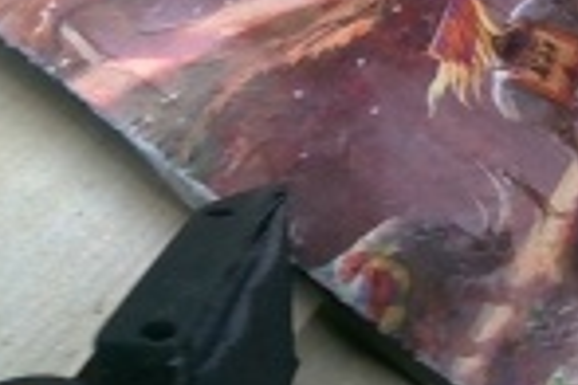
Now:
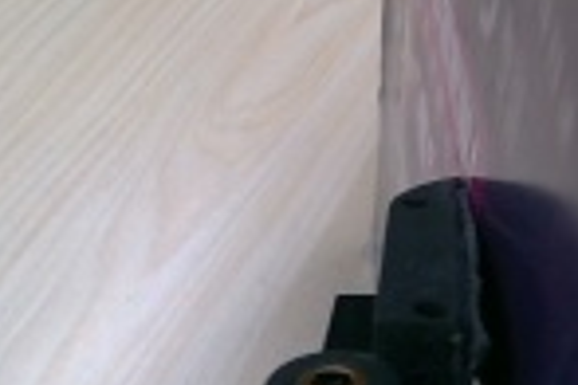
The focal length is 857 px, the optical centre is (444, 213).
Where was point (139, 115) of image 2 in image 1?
out of view
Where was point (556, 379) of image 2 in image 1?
on the gripper
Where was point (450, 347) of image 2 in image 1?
on the gripper
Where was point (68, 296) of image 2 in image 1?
out of view
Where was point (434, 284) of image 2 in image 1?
on the gripper
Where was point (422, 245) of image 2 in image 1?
on the gripper
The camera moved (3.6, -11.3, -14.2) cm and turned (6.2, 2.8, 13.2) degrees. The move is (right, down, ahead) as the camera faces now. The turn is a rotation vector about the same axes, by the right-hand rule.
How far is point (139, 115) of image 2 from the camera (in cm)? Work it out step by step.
Match in image 1: out of view, so can't triangulate
Estimated depth ≈ 38.5 cm
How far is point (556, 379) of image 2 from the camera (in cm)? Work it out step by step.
Match in image 1: it moves with the camera, so can't triangulate
Estimated depth ≈ 6.3 cm
